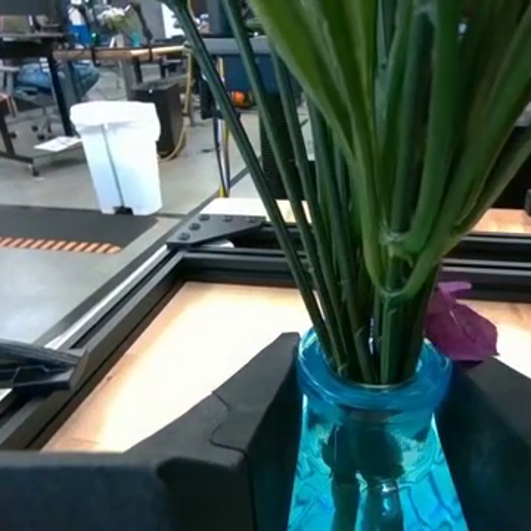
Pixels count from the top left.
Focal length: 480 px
Seen from the gripper's frame, the fingertips reach the blue vase at [368, 432] by moving 2mm to the left, 2mm down and 25mm back.
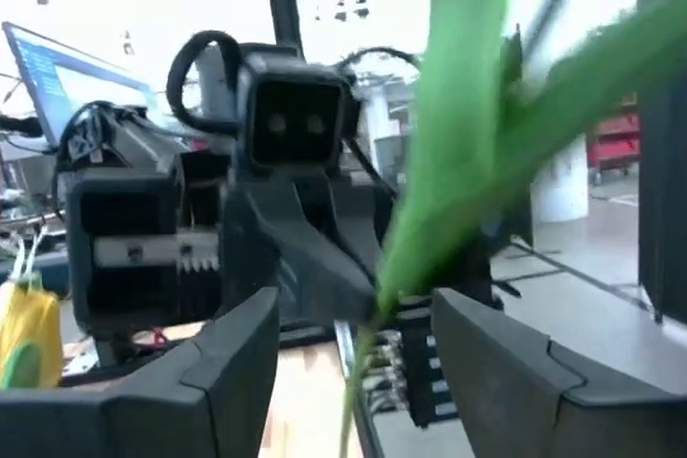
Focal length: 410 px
Seen from the gripper's frame, the fingertips reach the yellow bud at [13, 337] by moving 131mm to the left, 38mm down and 40mm forward.
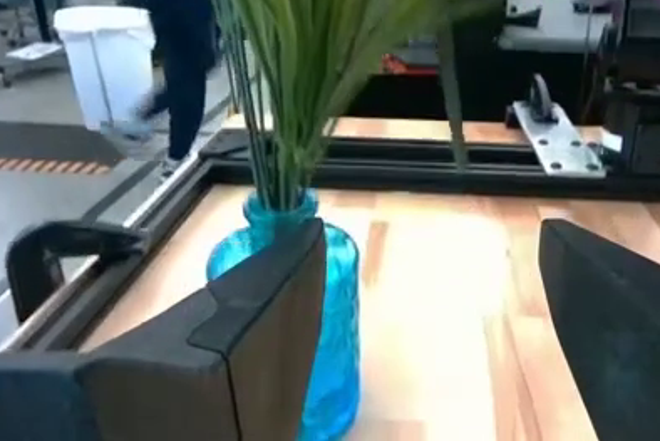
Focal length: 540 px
Seen from the gripper's frame, the fingertips reach the blue vase at [339, 326] by moving 29mm to the left, 87mm down and 83mm forward.
